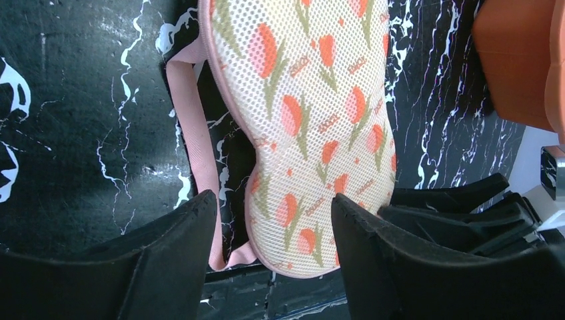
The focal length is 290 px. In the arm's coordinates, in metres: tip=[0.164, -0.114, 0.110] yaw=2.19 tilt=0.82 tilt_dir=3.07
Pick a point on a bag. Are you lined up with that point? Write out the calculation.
Bag: pixel (295, 53)
Going straight down, the gripper lands at: (204, 157)
Offset right in the image ≈ 0.048 m
Offset up in the image ≈ 0.076 m
Image right, in the arm's axes = (cos(yaw), sin(yaw)) = (cos(2.19), sin(2.19)) = (-0.580, 0.814)
Image up, in the arm's axes = (-sin(yaw), cos(yaw)) = (-0.814, -0.580)
Move = offset right × image right + offset up × image up = 0.048 × (-0.580, 0.814) + 0.076 × (-0.814, -0.580) = (-0.090, -0.005) m
Goal = tip + move = (0.164, -0.114) + (-0.090, -0.005) = (0.074, -0.119) m
Length of the move = √((-0.090)² + (-0.005)²) = 0.090 m
Lined up (within 0.02 m)? 0.090 ≥ 0.02, so no
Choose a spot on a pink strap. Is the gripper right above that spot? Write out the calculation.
Pink strap: pixel (181, 77)
Going straight down, the gripper lands at: (204, 157)
Offset right in the image ≈ -0.013 m
Offset up in the image ≈ 0.062 m
Image right, in the arm's axes = (cos(yaw), sin(yaw)) = (cos(2.19), sin(2.19)) = (-0.580, 0.814)
Image up, in the arm's axes = (-sin(yaw), cos(yaw)) = (-0.814, -0.580)
Move = offset right × image right + offset up × image up = -0.013 × (-0.580, 0.814) + 0.062 × (-0.814, -0.580) = (-0.043, -0.047) m
Goal = tip + move = (0.164, -0.114) + (-0.043, -0.047) = (0.121, -0.161) m
Length of the move = √((-0.043)² + (-0.047)²) = 0.064 m
Lined up (within 0.02 m)? 0.064 ≥ 0.02, so no
